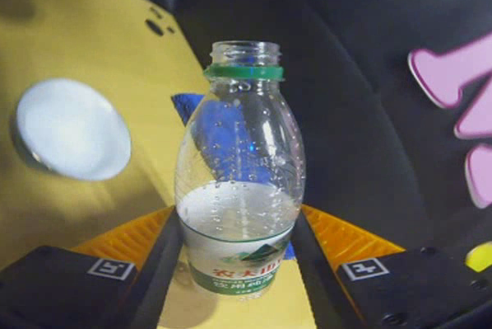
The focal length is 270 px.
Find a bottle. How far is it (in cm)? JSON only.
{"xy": [240, 174], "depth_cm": 11.0}
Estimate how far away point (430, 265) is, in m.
0.065
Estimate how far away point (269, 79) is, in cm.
11.2
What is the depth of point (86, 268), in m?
0.071
